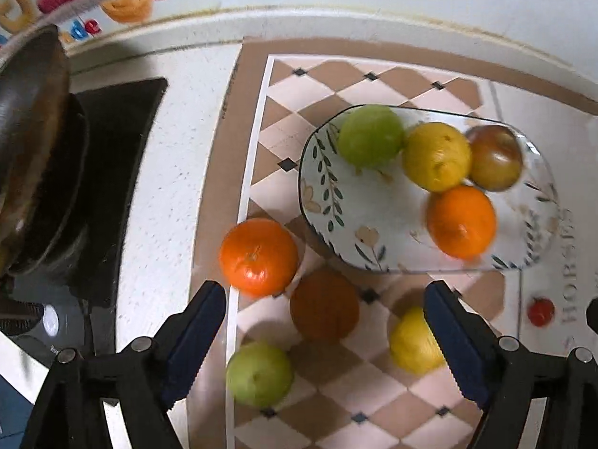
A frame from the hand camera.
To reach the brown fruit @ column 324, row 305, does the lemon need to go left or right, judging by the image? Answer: Left
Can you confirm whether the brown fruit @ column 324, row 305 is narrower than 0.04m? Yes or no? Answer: No
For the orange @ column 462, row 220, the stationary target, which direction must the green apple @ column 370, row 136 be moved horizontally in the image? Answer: Right
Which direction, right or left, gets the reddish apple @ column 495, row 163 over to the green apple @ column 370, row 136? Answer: Left
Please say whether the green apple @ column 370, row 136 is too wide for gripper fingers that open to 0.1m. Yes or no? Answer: No
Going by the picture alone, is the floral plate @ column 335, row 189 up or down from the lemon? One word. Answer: Up
